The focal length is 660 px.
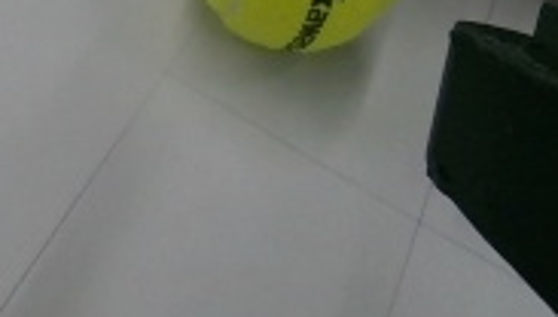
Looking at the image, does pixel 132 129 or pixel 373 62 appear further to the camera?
pixel 373 62

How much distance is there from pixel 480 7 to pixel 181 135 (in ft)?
0.478

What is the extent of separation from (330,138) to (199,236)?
0.059 meters

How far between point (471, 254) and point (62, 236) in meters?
0.126

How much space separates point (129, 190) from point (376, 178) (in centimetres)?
8.1

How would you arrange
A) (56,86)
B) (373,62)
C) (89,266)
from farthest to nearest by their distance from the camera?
1. (373,62)
2. (56,86)
3. (89,266)

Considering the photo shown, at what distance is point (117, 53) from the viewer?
209 mm

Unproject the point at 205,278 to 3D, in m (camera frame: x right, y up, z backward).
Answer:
(-0.021, -0.033, -0.186)

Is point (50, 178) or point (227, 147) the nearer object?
point (50, 178)

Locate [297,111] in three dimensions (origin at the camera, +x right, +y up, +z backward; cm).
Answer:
(0.5, 1.6, -22.5)

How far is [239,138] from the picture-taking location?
0.694 ft

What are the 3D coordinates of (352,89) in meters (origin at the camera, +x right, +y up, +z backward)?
(0.024, 0.024, -0.239)

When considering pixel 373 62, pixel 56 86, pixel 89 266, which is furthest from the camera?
pixel 373 62

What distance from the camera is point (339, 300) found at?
0.199 m

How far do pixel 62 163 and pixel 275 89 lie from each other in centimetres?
7.8

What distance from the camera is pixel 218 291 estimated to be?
0.186 metres

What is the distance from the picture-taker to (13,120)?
18.4cm

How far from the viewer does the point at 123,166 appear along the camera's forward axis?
0.628ft

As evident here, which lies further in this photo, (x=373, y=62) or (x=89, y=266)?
(x=373, y=62)

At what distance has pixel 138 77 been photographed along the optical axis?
20.7cm

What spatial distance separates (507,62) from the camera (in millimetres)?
95

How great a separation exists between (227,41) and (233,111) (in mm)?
28

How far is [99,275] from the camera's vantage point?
17.4 cm
